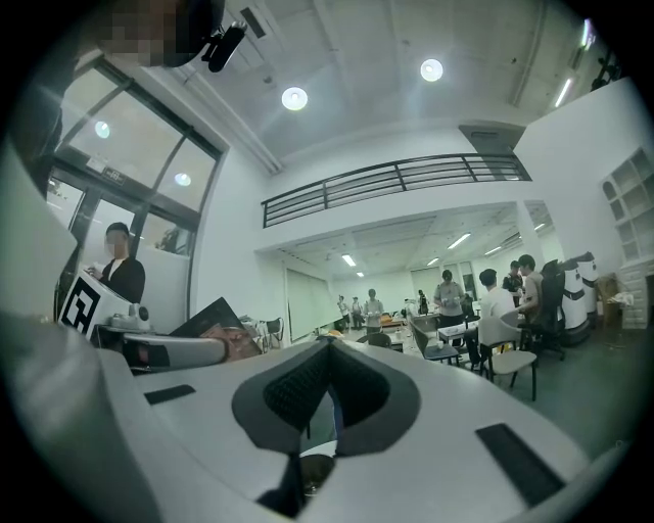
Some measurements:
camera-nearest of the surface at [315, 202] and the surface at [407, 219] - The surface at [407, 219].
camera-nearest of the surface at [216, 137] and the surface at [283, 131] - The surface at [216, 137].
camera-nearest of the surface at [295, 324] and the surface at [456, 227] - The surface at [456, 227].
real distance the surface at [456, 227] to the surface at [315, 202] - 3.80 m.
the surface at [312, 300] distance from lens - 5.92 m.
